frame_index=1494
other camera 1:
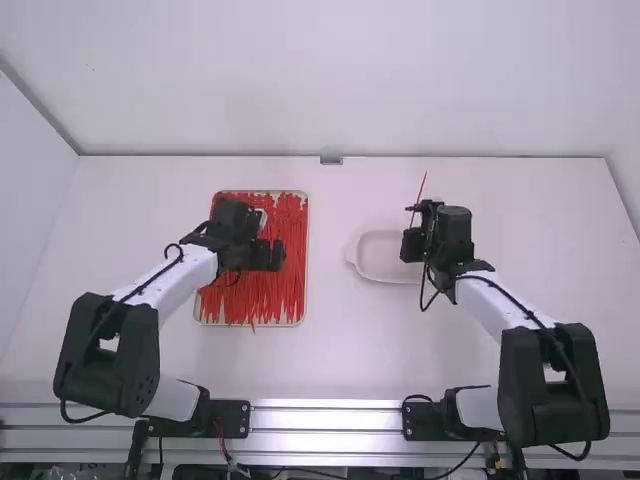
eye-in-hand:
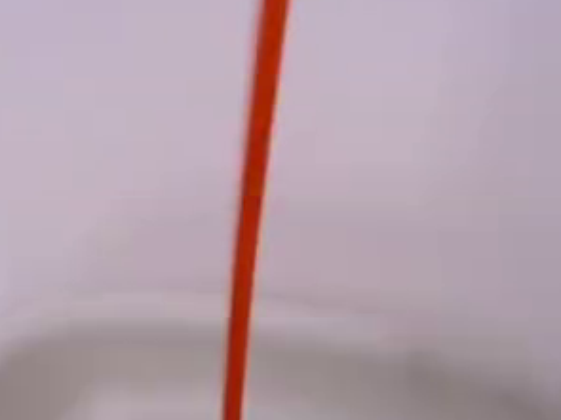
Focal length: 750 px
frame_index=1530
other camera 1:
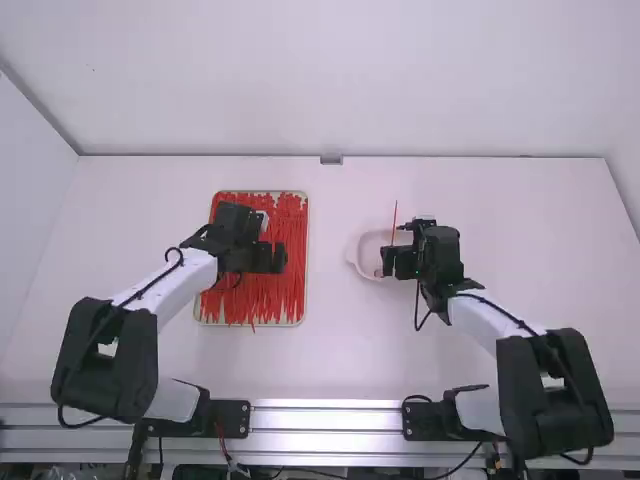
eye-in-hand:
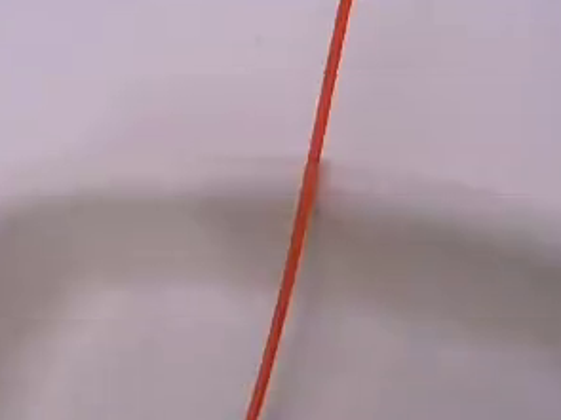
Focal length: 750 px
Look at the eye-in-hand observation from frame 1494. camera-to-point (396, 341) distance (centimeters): 18.3
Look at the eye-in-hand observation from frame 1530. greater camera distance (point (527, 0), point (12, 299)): point (527, 0)
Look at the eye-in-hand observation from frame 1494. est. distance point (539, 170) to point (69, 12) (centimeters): 18.8
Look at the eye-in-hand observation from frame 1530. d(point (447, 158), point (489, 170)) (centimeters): 1.2
